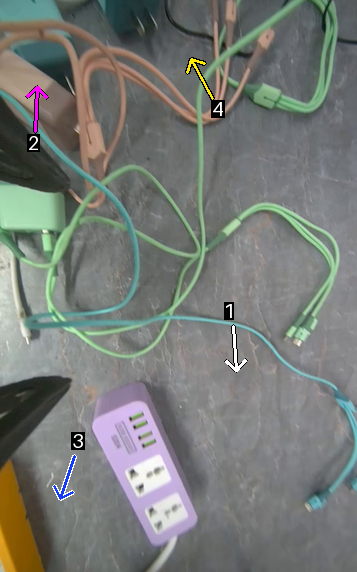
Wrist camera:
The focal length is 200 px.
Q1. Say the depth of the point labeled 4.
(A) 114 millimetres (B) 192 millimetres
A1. B

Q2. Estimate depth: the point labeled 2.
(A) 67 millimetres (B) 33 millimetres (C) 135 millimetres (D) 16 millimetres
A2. C

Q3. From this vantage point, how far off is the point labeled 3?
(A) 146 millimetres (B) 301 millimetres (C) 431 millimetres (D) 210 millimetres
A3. D

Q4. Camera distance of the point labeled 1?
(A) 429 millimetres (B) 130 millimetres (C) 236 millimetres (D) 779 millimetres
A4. C

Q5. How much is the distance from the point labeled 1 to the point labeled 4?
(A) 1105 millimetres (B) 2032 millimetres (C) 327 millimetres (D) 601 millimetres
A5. C

